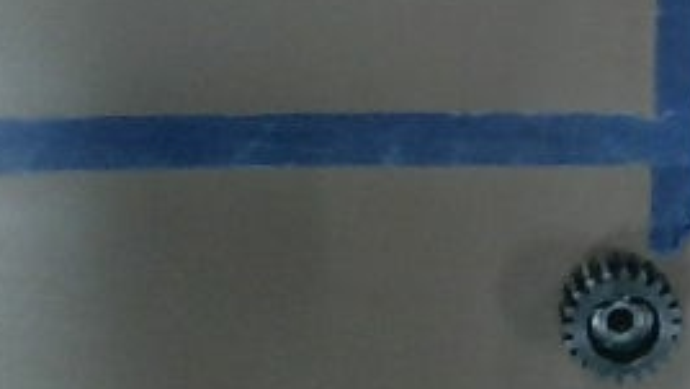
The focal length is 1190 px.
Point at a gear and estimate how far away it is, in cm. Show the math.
Location: (621, 313)
Edges: (574, 270), (663, 359)
Size in pixels = sqrt((663 - 574)^2 + (359 - 270)^2) = 126 px
Physical size: about 2.2 cm
Depth = focal length * physical size / size in pixels = 1190 * 2.2 / 126 = 20.8 cm
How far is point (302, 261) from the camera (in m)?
0.221
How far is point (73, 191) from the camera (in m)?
0.219
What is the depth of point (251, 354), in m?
0.224
